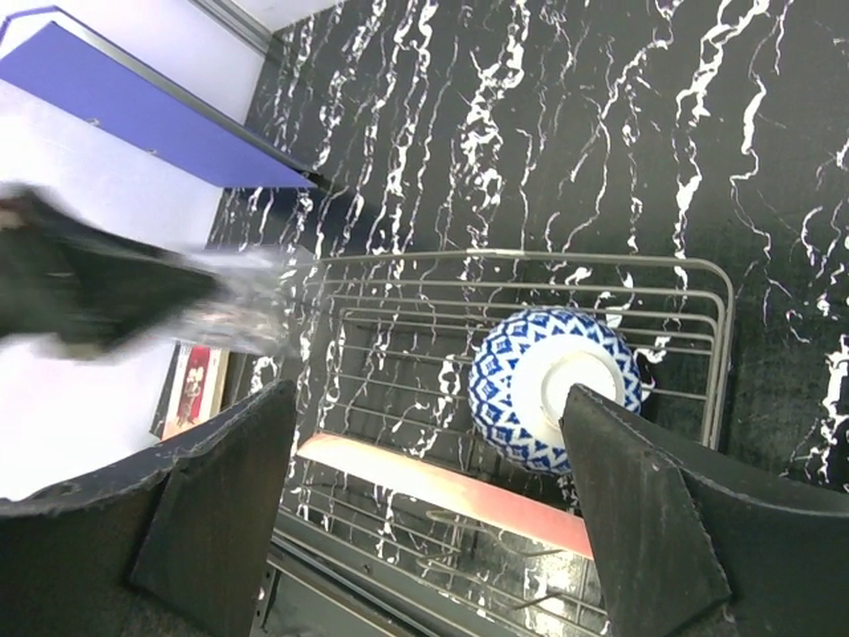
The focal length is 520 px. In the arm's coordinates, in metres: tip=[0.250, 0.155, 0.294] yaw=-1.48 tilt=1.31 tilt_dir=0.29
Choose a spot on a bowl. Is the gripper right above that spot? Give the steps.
Bowl: pixel (551, 386)
Where the gripper would land: (670, 467)
Gap right in the picture ≈ -0.034 m
Gap up in the picture ≈ 0.039 m
Picture right, in the arm's axes = (cos(yaw), sin(yaw)) = (cos(-1.48), sin(-1.48)) = (0.091, -0.996)
Picture up, in the arm's axes = (-sin(yaw), cos(yaw)) = (0.996, 0.091)
Move = gap right · picture right + gap up · picture up = -0.034 · (0.091, -0.996) + 0.039 · (0.996, 0.091) = (0.036, 0.037) m
Goal = tip + move = (0.250, 0.155) + (0.036, 0.037) = (0.286, 0.192) m
Distance to move = √(0.036² + 0.037²) = 0.052 m
Lined up (within 0.02 m)? 0.052 ≥ 0.02, so no
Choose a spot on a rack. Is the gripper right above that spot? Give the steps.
Rack: pixel (717, 345)
Where the gripper would land: (670, 467)
Gap right in the picture ≈ 0.044 m
Gap up in the picture ≈ 0.078 m
Picture right, in the arm's axes = (cos(yaw), sin(yaw)) = (cos(-1.48), sin(-1.48)) = (0.091, -0.996)
Picture up, in the arm's axes = (-sin(yaw), cos(yaw)) = (0.996, 0.091)
Move = gap right · picture right + gap up · picture up = 0.044 · (0.091, -0.996) + 0.078 · (0.996, 0.091) = (0.082, -0.037) m
Goal = tip + move = (0.250, 0.155) + (0.082, -0.037) = (0.332, 0.118) m
Distance to move = √(0.082² + (-0.037)²) = 0.090 m
Lined up (within 0.02 m)? 0.090 ≥ 0.02, so no
